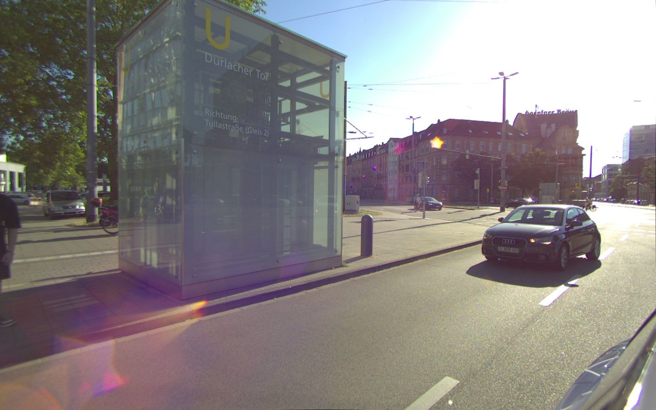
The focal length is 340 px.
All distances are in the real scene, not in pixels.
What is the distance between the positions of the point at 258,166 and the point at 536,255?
6.12 meters

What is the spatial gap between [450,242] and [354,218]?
990 centimetres

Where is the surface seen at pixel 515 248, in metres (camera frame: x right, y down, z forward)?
(4.29, 1.01, 7.57)

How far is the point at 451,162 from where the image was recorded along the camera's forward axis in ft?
258

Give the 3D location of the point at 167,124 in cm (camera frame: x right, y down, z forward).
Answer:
(-226, -106, 489)

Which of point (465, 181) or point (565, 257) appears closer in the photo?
point (565, 257)

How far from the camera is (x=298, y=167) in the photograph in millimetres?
6142

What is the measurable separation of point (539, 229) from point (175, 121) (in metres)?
7.43

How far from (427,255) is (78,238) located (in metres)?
10.3

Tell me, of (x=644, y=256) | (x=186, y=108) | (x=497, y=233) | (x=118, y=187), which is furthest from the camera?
(x=644, y=256)

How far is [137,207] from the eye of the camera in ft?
19.1

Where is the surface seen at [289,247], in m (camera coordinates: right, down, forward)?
(-0.61, 0.79, 6.00)

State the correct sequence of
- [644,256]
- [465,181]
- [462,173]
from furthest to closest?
1. [465,181]
2. [462,173]
3. [644,256]

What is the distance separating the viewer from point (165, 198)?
4.94m

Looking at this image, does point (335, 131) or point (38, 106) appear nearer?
point (335, 131)

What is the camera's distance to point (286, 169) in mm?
5908

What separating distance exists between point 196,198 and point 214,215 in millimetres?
380

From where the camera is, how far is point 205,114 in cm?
478

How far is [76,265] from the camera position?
726cm

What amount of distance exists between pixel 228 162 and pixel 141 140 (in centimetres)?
173

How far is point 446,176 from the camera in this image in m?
79.3

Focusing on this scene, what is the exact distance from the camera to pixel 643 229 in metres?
16.4

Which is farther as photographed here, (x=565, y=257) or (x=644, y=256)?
(x=644, y=256)
